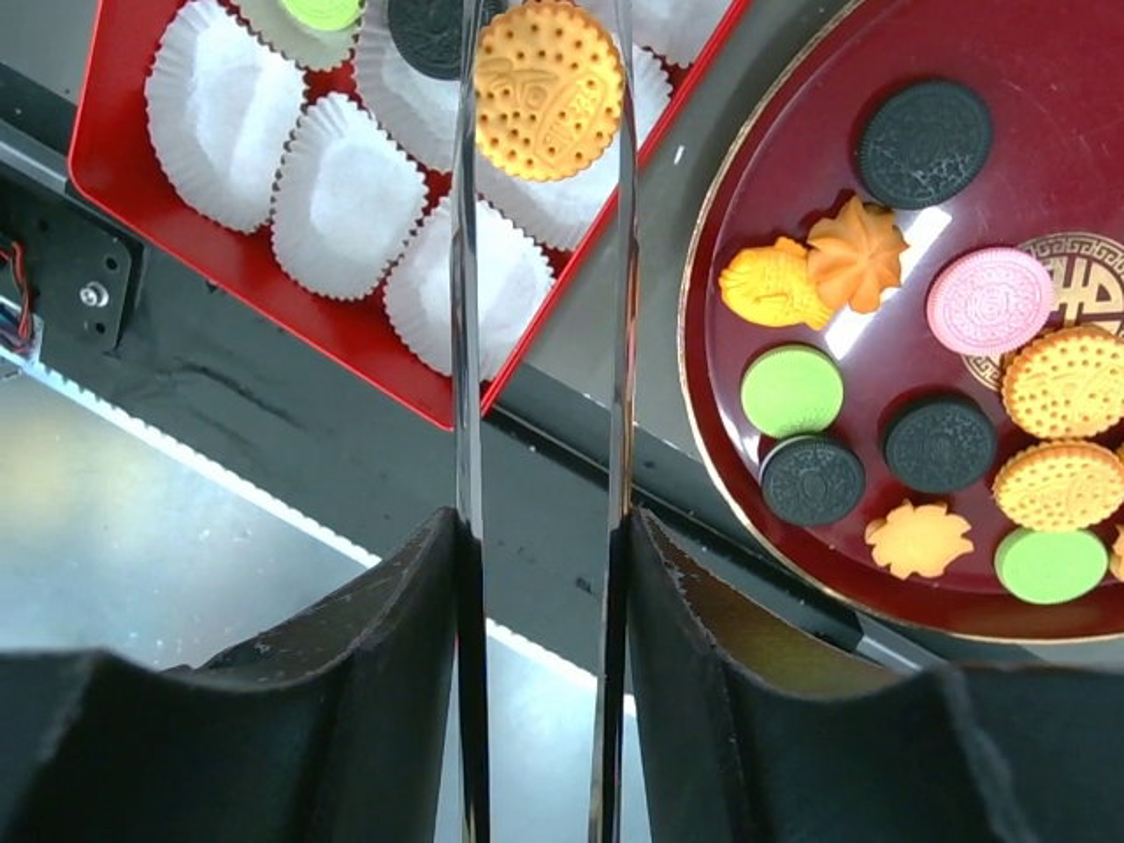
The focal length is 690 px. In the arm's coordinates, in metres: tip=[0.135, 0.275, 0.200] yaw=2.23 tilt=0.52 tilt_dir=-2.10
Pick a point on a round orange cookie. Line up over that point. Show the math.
Round orange cookie: at (548, 62)
Where the gripper would land: (633, 321)
Offset right in the image ≈ -0.016 m
Offset up in the image ≈ 0.096 m
Image right, in the arm's axes = (cos(yaw), sin(yaw)) = (cos(2.23), sin(2.23)) = (-0.612, 0.790)
Image up, in the arm's axes = (-sin(yaw), cos(yaw)) = (-0.790, -0.612)
Move = offset right × image right + offset up × image up = -0.016 × (-0.612, 0.790) + 0.096 × (-0.790, -0.612) = (-0.066, -0.071) m
New position = tip + move = (0.135, 0.275) + (-0.066, -0.071) = (0.069, 0.204) m
Length of the move = √((-0.066)² + (-0.071)²) = 0.097 m
Lined up before moving (within 0.02 m)? 0.097 ≥ 0.02, so no
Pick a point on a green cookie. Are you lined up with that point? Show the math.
Green cookie: at (794, 385)
Where the gripper would land: (633, 321)
Offset right in the image ≈ 0.074 m
Offset up in the image ≈ -0.023 m
Image right, in the arm's axes = (cos(yaw), sin(yaw)) = (cos(2.23), sin(2.23)) = (-0.612, 0.790)
Image up, in the arm's axes = (-sin(yaw), cos(yaw)) = (-0.790, -0.612)
Move = offset right × image right + offset up × image up = 0.074 × (-0.612, 0.790) + (-0.023) × (-0.790, -0.612) = (-0.027, 0.073) m
New position = tip + move = (0.135, 0.275) + (-0.027, 0.073) = (0.108, 0.348) m
Length of the move = √((-0.027)² + 0.073²) = 0.078 m
Lined up (within 0.02 m)? 0.078 ≥ 0.02, so no
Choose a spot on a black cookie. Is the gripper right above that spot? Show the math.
Black cookie: at (926, 141)
Where the gripper would land: (633, 321)
Offset right in the image ≈ 0.107 m
Offset up in the image ≈ 0.079 m
Image right, in the arm's axes = (cos(yaw), sin(yaw)) = (cos(2.23), sin(2.23)) = (-0.612, 0.790)
Image up, in the arm's axes = (-sin(yaw), cos(yaw)) = (-0.790, -0.612)
Move = offset right × image right + offset up × image up = 0.107 × (-0.612, 0.790) + 0.079 × (-0.790, -0.612) = (-0.128, 0.036) m
New position = tip + move = (0.135, 0.275) + (-0.128, 0.036) = (0.007, 0.311) m
Length of the move = √((-0.128)² + 0.036²) = 0.133 m
Lined up (within 0.02 m)? 0.133 ≥ 0.02, so no
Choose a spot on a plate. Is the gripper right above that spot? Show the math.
Plate: at (1040, 60)
Where the gripper would land: (633, 321)
Offset right in the image ≈ 0.143 m
Offset up in the image ≈ 0.106 m
Image right, in the arm's axes = (cos(yaw), sin(yaw)) = (cos(2.23), sin(2.23)) = (-0.612, 0.790)
Image up, in the arm's axes = (-sin(yaw), cos(yaw)) = (-0.790, -0.612)
Move = offset right × image right + offset up × image up = 0.143 × (-0.612, 0.790) + 0.106 × (-0.790, -0.612) = (-0.171, 0.048) m
New position = tip + move = (0.135, 0.275) + (-0.171, 0.048) = (-0.036, 0.323) m
Length of the move = √((-0.171)² + 0.048²) = 0.178 m
Lined up (within 0.02 m)? 0.178 ≥ 0.02, so no
